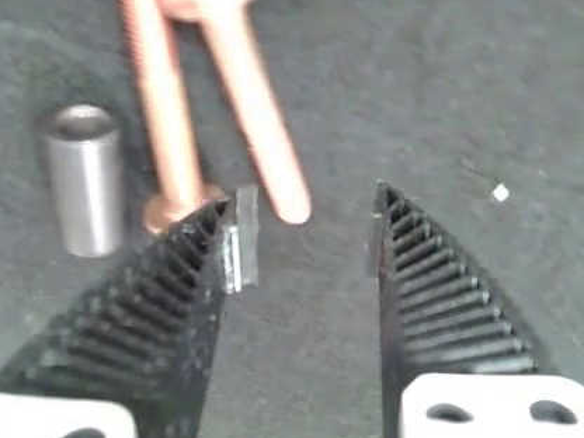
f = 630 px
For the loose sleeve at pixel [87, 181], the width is 0.7 inches.
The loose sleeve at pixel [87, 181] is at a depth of 6.1 inches.
